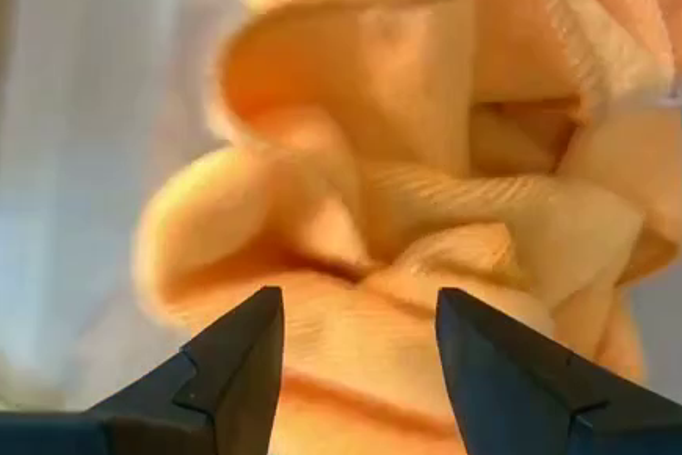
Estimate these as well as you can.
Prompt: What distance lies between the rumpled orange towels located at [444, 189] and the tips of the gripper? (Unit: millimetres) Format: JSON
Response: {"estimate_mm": 45}

